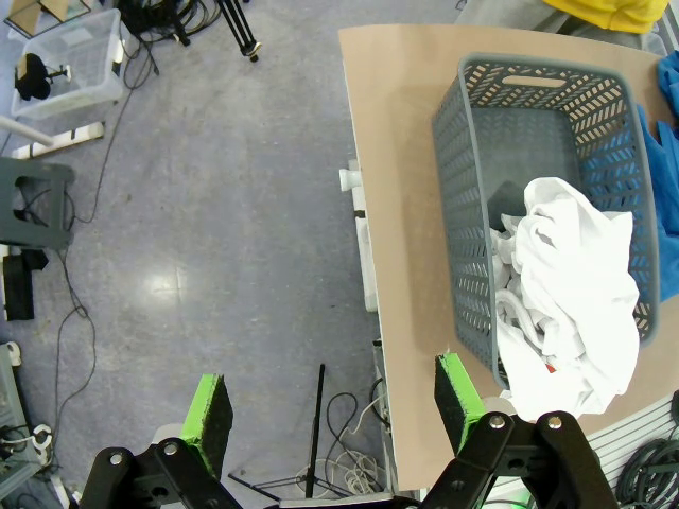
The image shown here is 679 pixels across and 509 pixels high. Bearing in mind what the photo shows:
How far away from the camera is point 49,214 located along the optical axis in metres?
1.270

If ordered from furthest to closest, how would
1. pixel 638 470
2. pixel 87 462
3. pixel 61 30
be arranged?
1. pixel 87 462
2. pixel 61 30
3. pixel 638 470

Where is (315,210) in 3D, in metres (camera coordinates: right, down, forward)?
(-0.077, -0.158, 1.297)

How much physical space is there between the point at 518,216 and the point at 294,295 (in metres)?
0.976

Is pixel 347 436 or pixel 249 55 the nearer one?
pixel 249 55

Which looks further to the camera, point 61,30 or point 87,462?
point 87,462

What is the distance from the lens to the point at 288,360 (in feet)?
4.293

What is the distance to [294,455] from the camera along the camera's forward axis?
1319mm

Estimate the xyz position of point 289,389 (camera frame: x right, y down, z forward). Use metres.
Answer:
(-0.176, 0.474, 1.312)

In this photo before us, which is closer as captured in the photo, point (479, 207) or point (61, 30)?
point (479, 207)

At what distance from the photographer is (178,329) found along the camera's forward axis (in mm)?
1294

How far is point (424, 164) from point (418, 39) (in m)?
0.166

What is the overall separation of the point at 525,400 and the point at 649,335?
0.590 ft

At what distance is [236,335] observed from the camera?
1.301 meters

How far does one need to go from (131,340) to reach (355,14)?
59.85 inches

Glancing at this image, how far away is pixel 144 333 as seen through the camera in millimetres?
1290

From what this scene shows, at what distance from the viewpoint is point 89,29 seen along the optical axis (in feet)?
3.795

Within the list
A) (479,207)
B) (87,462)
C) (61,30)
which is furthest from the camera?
(87,462)

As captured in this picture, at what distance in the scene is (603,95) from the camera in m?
0.347

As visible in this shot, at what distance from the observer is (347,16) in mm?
1282

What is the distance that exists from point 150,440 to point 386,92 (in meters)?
1.516

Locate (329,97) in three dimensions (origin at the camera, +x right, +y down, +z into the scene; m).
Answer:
(-0.032, -0.569, 1.288)

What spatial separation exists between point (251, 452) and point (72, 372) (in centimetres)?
82.2
